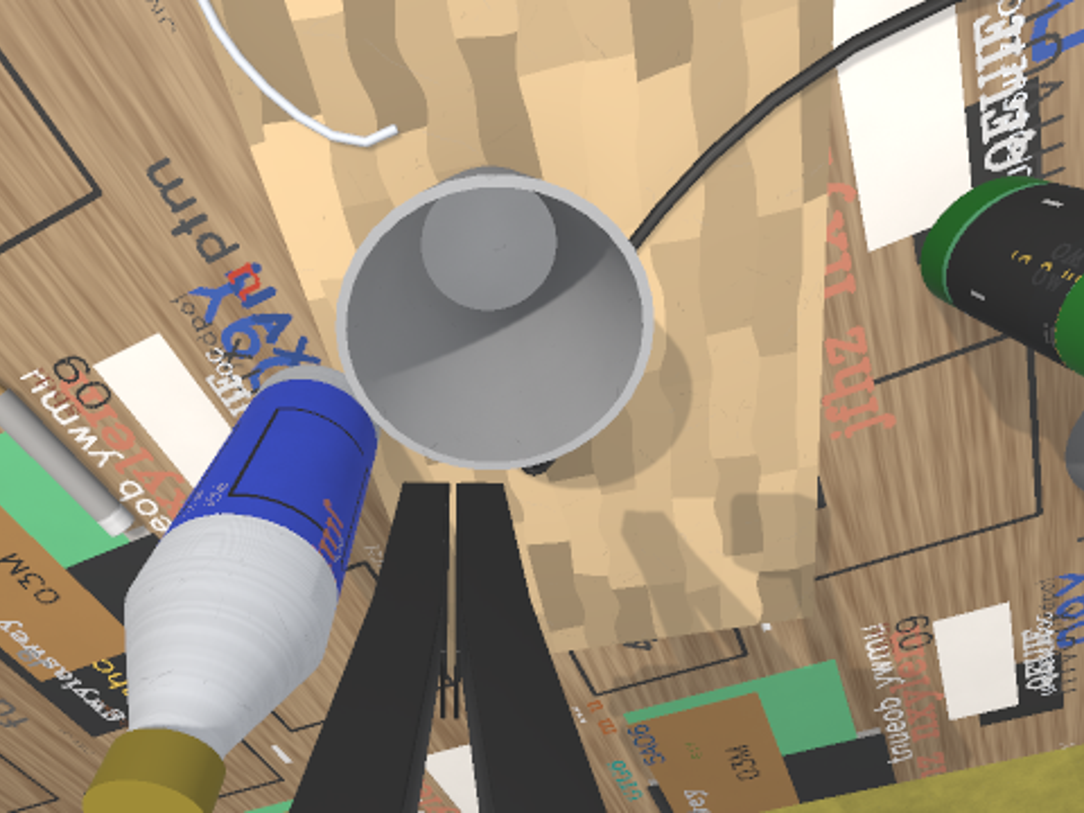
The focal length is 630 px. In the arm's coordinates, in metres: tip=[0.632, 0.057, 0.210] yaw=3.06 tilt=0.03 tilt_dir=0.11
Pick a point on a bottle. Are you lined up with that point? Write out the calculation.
Bottle: pixel (238, 592)
Spot straight below the gripper: (468, 241)
Gap right in the image ≈ -0.063 m
Gap up in the image ≈ -0.068 m
Image right, in the arm's axes = (cos(yaw), sin(yaw)) = (cos(3.06), sin(3.06)) = (-0.997, 0.082)
Image up, in the arm's axes = (-sin(yaw), cos(yaw)) = (-0.082, -0.997)
Move = gap right × image right + gap up × image up = -0.063 × (-0.997, 0.082) + (-0.068) × (-0.082, -0.997) = (0.068, 0.063) m
New position = tip + move = (0.632, 0.057) + (0.068, 0.063) = (0.700, 0.120) m
Distance to move = √(0.068² + 0.063²) = 0.093 m
Lined up (within 0.02 m)? 0.093 ≥ 0.02, so no
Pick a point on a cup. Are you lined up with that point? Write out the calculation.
Cup: pixel (495, 321)
Spot straight below the gripper: (468, 241)
Gap right in the image ≈ 0.014 m
Gap up in the image ≈ -0.031 m
Image right, in the arm's axes = (cos(yaw), sin(yaw)) = (cos(3.06), sin(3.06)) = (-0.997, 0.082)
Image up, in the arm's axes = (-sin(yaw), cos(yaw)) = (-0.082, -0.997)
Move = gap right × image right + gap up × image up = 0.014 × (-0.997, 0.082) + (-0.031) × (-0.082, -0.997) = (-0.011, 0.032) m
New position = tip + move = (0.632, 0.057) + (-0.011, 0.032) = (0.621, 0.089) m
Distance to move = √((-0.011)² + 0.032²) = 0.034 m
Lined up (within 0.02 m)? 0.034 ≥ 0.02, so no
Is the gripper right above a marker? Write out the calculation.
Marker: pixel (44, 446)
Spot straight below the gripper: (468, 241)
Gap right in the image ≈ -0.208 m
Gap up in the image ≈ -0.105 m
Image right, in the arm's axes = (cos(yaw), sin(yaw)) = (cos(3.06), sin(3.06)) = (-0.997, 0.082)
Image up, in the arm's axes = (-sin(yaw), cos(yaw)) = (-0.082, -0.997)
Move = gap right × image right + gap up × image up = -0.208 × (-0.997, 0.082) + (-0.105) × (-0.082, -0.997) = (0.216, 0.088) m
New position = tip + move = (0.632, 0.057) + (0.216, 0.088) = (0.848, 0.145) m
Distance to move = √(0.216² + 0.088²) = 0.233 m
Lined up (within 0.02 m)? 0.233 ≥ 0.02, so no
